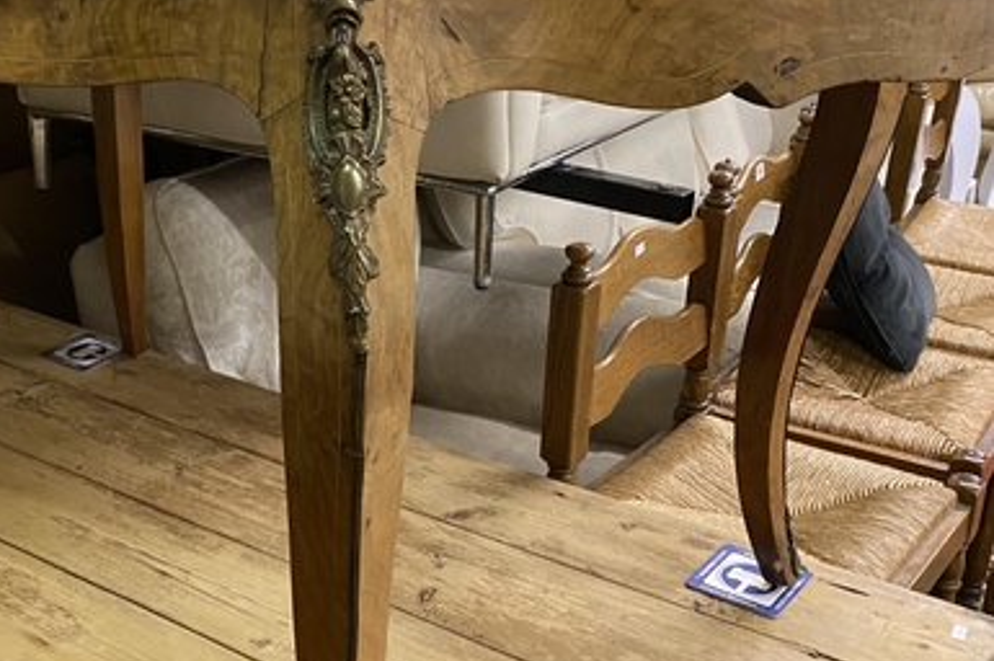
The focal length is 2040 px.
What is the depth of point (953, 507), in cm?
256.9
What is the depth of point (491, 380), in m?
2.859
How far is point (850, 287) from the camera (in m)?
2.861
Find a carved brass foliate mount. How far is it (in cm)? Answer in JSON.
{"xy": [347, 125], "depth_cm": 135.0}
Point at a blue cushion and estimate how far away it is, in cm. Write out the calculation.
Pixel: (884, 287)
Opposite edges: (873, 184), (899, 370)
Size in pixels = sqrt((899 - 873)**2 + (370 - 184)**2) = 188 px
Physical size ~ 26.5 cm
Distance from the camera = focal length * physical size / size in pixels = 2040 * 26.5 / 188 = 287.6 cm
